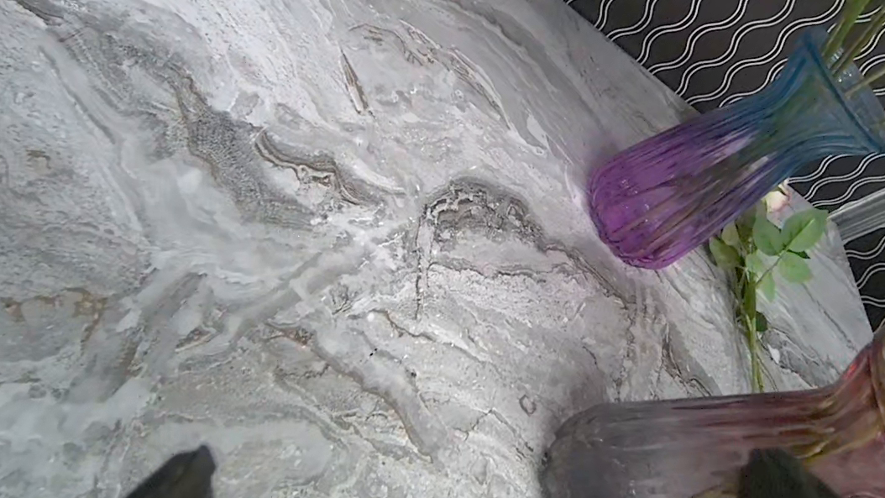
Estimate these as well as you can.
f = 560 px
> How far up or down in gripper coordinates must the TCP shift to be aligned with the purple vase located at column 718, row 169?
4.4 in down
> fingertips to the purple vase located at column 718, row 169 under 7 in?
No
